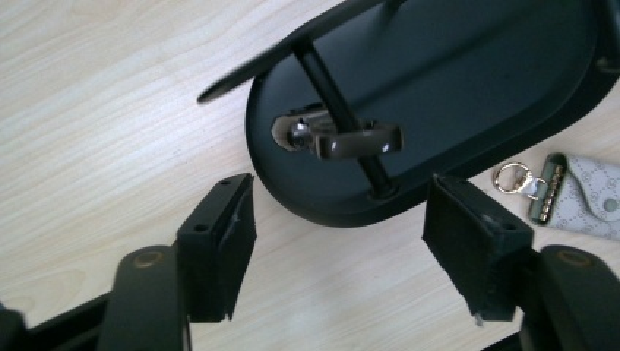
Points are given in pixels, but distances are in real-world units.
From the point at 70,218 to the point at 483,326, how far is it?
0.381 meters

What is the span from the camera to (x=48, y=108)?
235 millimetres

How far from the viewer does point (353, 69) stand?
244 millimetres

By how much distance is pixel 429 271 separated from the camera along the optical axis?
0.947ft

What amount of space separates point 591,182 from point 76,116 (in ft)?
1.331

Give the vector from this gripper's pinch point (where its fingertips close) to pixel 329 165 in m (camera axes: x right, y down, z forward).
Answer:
(0.006, -0.015, 0.146)

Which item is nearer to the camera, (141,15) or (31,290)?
(141,15)

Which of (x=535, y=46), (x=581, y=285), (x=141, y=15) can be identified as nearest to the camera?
(x=581, y=285)

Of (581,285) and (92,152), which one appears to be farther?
(92,152)

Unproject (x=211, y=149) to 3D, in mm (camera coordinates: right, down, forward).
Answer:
(-78, -20, 250)

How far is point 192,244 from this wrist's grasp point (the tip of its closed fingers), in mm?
58

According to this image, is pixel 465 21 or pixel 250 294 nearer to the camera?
pixel 465 21

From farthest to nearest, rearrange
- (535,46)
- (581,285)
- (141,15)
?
(535,46), (141,15), (581,285)

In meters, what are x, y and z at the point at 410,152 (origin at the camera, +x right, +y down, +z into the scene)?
(0.082, -0.019, 0.262)

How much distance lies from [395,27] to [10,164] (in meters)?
0.312

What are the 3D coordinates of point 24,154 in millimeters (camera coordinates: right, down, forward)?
(-219, -16, 241)

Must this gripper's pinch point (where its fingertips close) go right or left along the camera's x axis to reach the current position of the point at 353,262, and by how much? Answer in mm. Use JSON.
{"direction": "right", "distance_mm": 28}

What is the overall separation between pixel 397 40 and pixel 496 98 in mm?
96

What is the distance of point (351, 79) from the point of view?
0.246m

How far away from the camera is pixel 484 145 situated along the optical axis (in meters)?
0.264

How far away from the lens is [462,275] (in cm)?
8.3

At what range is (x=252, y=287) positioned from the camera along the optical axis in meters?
0.278

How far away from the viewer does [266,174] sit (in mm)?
257

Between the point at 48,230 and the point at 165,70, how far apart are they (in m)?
0.161

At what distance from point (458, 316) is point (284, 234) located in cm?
18.7

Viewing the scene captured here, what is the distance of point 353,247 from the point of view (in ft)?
0.910

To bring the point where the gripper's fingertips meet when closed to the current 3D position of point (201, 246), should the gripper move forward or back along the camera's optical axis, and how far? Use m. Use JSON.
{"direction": "back", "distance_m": 0.045}
